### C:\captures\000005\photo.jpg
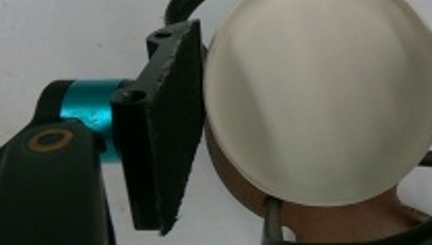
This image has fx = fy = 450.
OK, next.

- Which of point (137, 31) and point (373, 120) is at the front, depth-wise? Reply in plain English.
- Of point (137, 31) and point (373, 120), the camera is closer to point (373, 120).
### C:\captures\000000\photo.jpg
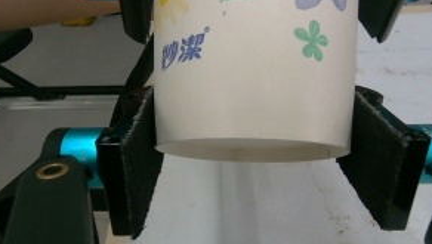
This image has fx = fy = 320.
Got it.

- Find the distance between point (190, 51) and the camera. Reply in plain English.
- Point (190, 51) sits 7.8 centimeters from the camera.
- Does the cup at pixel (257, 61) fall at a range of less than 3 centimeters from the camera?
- no
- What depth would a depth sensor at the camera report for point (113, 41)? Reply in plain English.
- From the lens, point (113, 41) is about 215.6 centimeters away.
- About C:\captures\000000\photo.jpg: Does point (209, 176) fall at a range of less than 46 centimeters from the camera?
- yes
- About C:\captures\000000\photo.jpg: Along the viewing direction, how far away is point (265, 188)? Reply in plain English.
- Point (265, 188) is at a depth of 24.4 centimeters.
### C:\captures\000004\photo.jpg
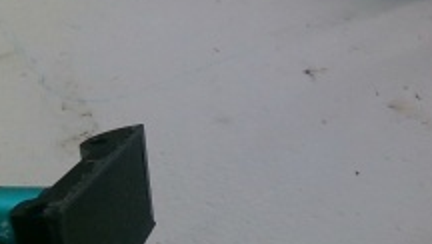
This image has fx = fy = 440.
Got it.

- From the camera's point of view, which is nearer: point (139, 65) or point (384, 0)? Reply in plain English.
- From the camera's viewpoint, the closer of point (139, 65) and point (384, 0) is point (139, 65).
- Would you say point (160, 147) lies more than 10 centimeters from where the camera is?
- yes
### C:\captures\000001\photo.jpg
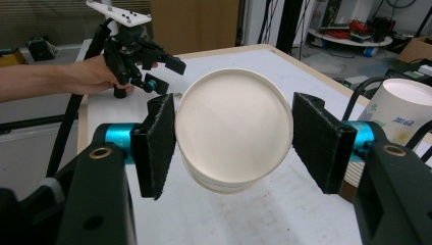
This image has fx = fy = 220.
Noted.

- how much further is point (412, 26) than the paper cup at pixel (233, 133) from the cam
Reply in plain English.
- The depth gap between the paper cup at pixel (233, 133) and the farther point (412, 26) is 285.9 centimeters.
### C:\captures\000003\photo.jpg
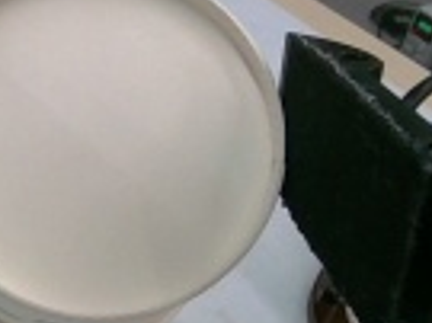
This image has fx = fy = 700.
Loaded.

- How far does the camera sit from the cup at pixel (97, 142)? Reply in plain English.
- The distance between the lens and the cup at pixel (97, 142) is 10.3 centimeters.
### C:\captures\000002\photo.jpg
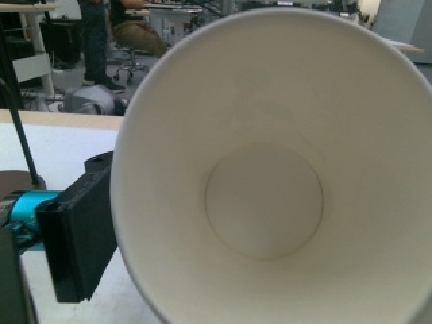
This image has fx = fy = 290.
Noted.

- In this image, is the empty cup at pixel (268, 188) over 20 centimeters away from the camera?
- no
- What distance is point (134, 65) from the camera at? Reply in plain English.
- Seen from the camera, point (134, 65) lies at a depth of 349.8 centimeters.
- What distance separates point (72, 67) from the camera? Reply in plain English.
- The scene depth at point (72, 67) is 324.2 centimeters.
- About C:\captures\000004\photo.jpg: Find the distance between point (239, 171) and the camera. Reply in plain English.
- The distance between the lens and point (239, 171) is 17.9 centimeters.
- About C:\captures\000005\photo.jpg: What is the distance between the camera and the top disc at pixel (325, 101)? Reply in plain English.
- The z-distance from the camera to the top disc at pixel (325, 101) is 10.0 centimeters.
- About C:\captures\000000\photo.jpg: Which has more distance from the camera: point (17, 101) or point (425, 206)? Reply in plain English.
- Between point (425, 206) and point (17, 101), the one lying at greater depth is point (17, 101).
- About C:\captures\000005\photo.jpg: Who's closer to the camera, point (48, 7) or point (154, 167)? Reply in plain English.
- Measured from the camera, the closer of point (48, 7) and point (154, 167) is point (154, 167).
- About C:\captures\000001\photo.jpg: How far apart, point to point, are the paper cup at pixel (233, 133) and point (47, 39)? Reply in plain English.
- The segment joining the paper cup at pixel (233, 133) and point (47, 39) has a length of 295.7 centimeters.
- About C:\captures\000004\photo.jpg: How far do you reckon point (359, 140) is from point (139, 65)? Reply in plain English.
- Straight-line distance, point (359, 140) to point (139, 65): 13.1 centimeters.
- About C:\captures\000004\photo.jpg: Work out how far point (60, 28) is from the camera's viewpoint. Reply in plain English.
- The distance between the lens and point (60, 28) is 29.7 centimeters.
